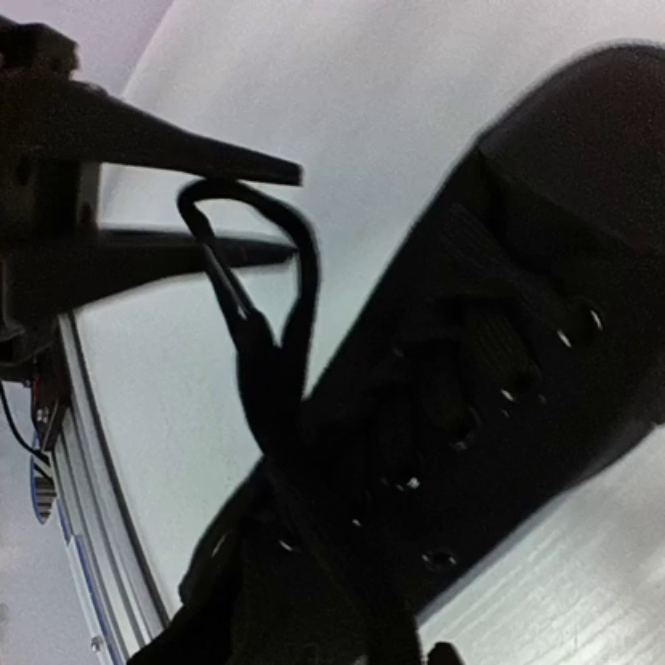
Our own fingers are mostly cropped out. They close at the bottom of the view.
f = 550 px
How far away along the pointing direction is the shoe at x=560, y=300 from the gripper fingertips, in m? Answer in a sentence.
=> To be level with the shoe at x=560, y=300, the gripper must still advance 0.040 m.
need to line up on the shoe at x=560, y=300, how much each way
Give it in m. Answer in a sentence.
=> To aim the arm at the shoe at x=560, y=300, jog it 0.033 m right and 0.056 m up.
